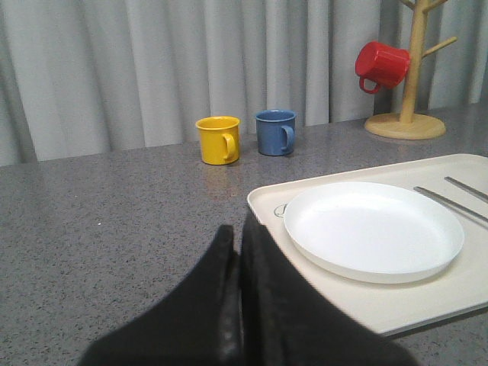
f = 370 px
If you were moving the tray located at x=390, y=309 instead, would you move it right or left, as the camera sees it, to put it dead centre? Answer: left
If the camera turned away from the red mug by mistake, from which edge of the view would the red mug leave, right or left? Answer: right
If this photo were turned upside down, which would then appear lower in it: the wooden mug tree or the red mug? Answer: the red mug
